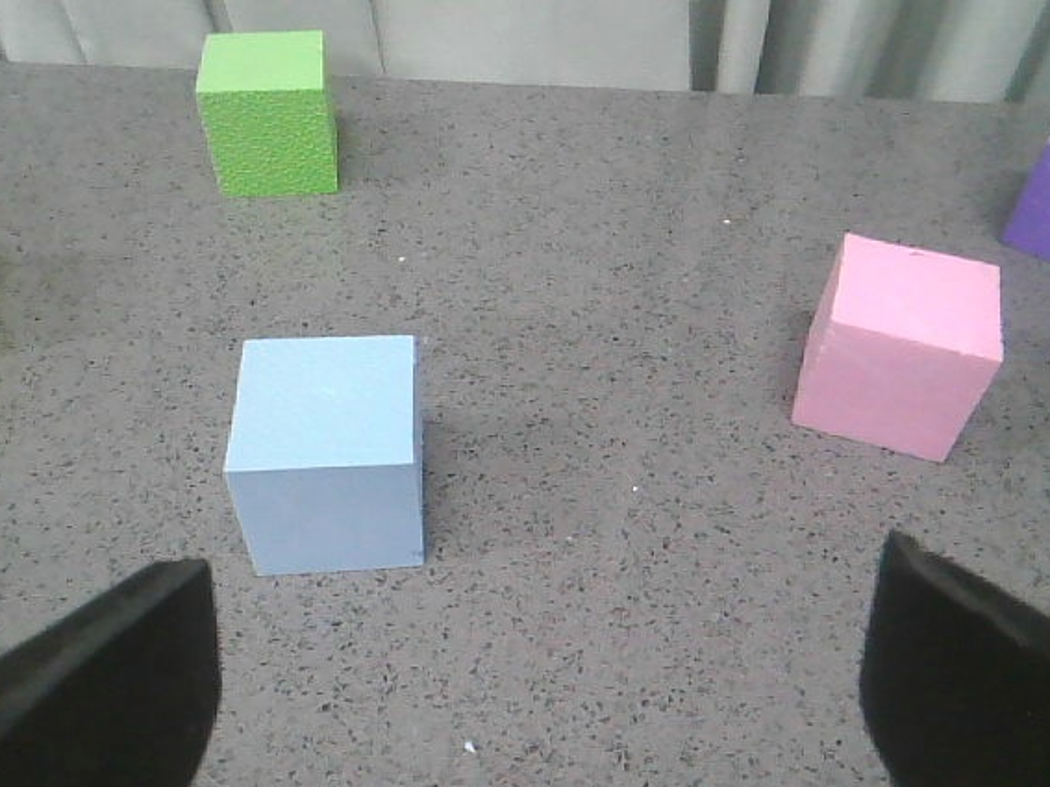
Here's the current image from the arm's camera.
In OpenGL-style texture coordinates with v = 0 at the bottom of the image, which has the greater v, the green cube @ (x=265, y=102) or the smoother blue block @ (x=326, y=430)?
Answer: The green cube.
Would a stick that only spans the distance from the camera to the smoother blue block @ (x=326, y=430) be long enough to touch the green cube @ (x=265, y=102) from the camera?
Answer: No.
In a depth image where larger numbers mean farther from the camera, which would have the smaller value, the green cube @ (x=265, y=102) or the smoother blue block @ (x=326, y=430)?
Answer: The smoother blue block.
